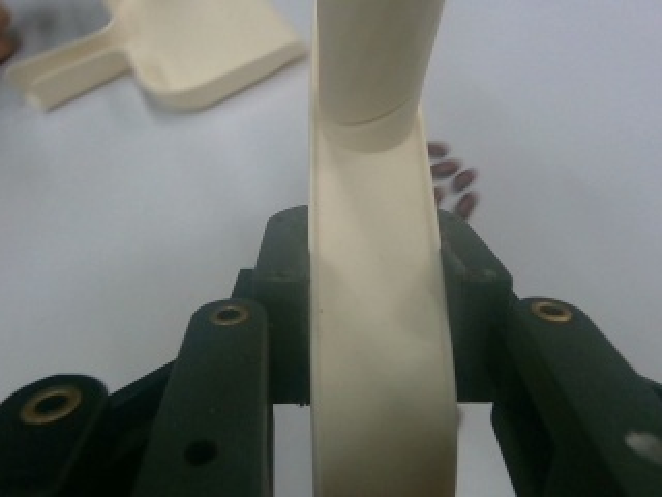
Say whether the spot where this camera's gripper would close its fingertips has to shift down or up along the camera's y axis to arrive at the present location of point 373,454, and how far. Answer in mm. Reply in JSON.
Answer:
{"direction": "down", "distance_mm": 27}

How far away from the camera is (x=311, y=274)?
0.08 metres

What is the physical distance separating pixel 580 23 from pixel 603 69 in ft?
0.13

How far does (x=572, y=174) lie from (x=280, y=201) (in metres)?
0.15

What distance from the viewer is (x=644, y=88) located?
0.24m

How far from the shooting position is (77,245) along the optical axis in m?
0.25

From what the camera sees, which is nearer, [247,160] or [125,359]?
[125,359]

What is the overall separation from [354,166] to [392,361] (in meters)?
0.04

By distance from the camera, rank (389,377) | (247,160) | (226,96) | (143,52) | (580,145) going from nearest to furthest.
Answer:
(389,377) → (580,145) → (247,160) → (226,96) → (143,52)

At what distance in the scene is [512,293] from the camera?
78 mm

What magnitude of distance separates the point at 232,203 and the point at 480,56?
171 mm

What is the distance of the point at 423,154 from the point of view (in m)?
0.10

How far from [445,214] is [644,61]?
0.23 meters

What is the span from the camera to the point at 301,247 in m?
0.09

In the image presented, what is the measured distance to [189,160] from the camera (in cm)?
26.4

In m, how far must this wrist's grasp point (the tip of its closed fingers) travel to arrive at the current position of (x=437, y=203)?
0.12

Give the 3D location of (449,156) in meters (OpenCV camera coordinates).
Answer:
(0.063, -0.048, 0.237)

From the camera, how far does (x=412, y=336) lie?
0.08 metres

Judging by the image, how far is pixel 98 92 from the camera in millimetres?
308

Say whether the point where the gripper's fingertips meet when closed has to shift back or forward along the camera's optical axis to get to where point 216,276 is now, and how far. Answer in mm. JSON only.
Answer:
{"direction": "forward", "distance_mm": 111}

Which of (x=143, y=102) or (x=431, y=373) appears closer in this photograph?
(x=431, y=373)

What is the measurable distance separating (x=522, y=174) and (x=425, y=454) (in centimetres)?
18.5

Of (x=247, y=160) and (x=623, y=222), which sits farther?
(x=247, y=160)

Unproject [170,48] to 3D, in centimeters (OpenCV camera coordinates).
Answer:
(-11.4, -14.2, 31.9)

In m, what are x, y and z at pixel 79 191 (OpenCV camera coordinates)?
(-0.149, -0.034, 0.266)

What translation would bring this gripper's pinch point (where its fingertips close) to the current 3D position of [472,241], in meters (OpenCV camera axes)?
(0.020, -0.008, -0.022)

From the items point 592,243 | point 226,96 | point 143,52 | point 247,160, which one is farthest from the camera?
point 143,52
